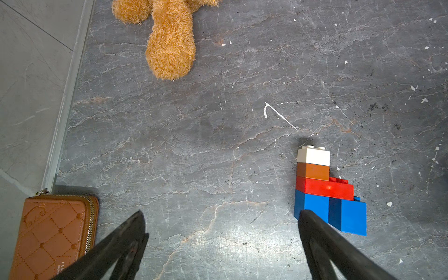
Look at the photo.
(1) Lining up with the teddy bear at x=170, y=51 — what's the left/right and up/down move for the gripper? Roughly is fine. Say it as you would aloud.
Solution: Eight centimetres left and nine centimetres up.
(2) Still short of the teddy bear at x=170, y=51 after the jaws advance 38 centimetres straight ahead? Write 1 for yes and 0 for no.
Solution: 0
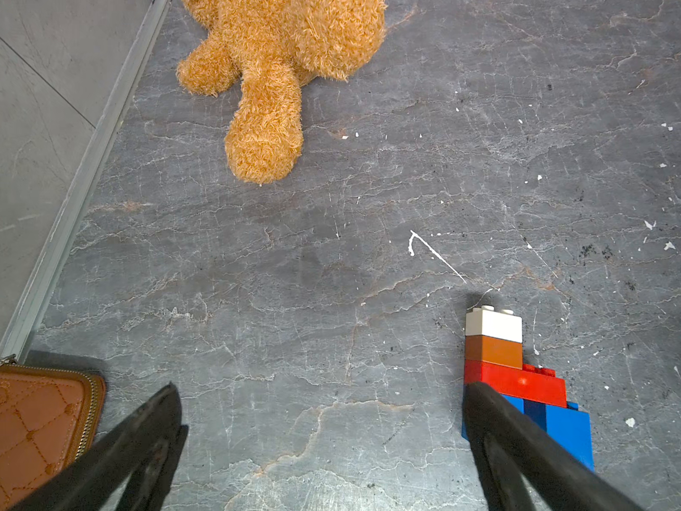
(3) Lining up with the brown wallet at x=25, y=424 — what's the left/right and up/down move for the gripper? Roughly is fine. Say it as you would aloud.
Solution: Twenty-three centimetres left and thirteen centimetres down.
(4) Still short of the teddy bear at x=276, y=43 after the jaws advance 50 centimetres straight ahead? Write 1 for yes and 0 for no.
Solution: 0
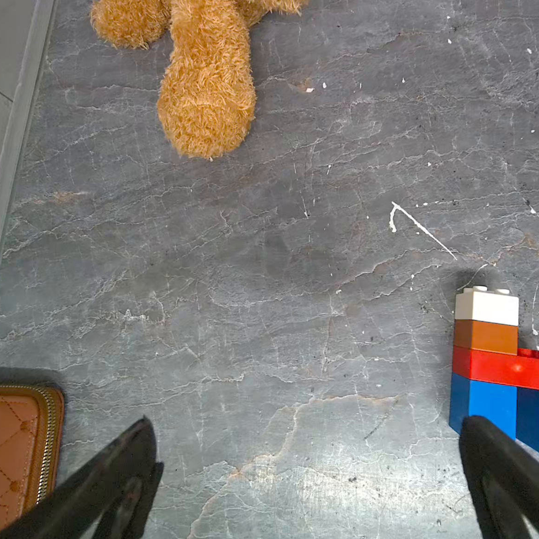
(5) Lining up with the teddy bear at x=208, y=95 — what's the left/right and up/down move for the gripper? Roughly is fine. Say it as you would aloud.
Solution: Eight centimetres left and nine centimetres up.
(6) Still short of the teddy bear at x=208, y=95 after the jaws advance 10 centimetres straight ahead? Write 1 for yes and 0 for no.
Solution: 1
